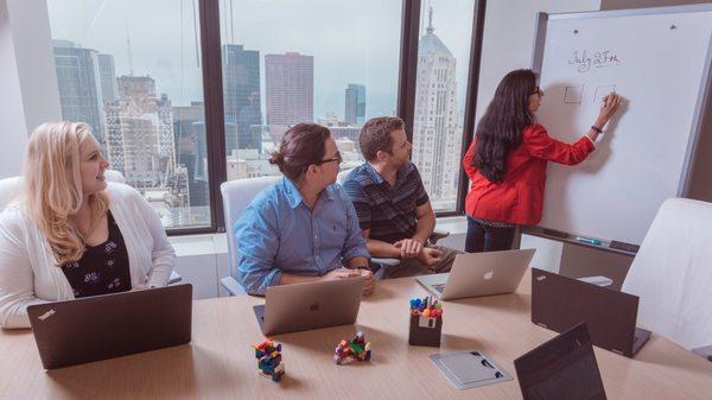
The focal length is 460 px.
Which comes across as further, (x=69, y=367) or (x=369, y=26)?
(x=369, y=26)

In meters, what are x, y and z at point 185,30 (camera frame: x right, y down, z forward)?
(-0.95, -0.94, 2.54)

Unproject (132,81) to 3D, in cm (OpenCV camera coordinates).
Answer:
(-122, -65, 249)

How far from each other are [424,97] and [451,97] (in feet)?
0.76

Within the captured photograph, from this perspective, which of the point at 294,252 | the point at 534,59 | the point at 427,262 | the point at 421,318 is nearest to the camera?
the point at 421,318

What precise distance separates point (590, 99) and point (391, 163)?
1051 mm

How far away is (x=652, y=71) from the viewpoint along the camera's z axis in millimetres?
2072

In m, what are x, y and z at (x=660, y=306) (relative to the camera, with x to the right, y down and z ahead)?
(1.04, 0.37, 1.56)

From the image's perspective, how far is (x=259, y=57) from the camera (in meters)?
2.71

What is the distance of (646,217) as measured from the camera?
7.11 feet

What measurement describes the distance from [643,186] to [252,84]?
2155 mm

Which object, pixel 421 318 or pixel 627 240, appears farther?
pixel 627 240

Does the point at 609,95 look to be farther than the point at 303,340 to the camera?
Yes

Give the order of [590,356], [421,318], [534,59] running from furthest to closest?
[534,59]
[421,318]
[590,356]

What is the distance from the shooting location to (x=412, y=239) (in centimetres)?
220

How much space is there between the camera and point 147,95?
2.54m

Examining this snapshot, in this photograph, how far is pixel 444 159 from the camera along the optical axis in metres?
3.41

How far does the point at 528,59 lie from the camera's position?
2.92 metres

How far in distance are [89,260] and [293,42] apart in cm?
181

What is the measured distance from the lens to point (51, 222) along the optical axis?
1.36 metres

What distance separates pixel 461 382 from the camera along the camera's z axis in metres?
1.07

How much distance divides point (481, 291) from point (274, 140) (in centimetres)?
176

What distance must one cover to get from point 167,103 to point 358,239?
148 cm
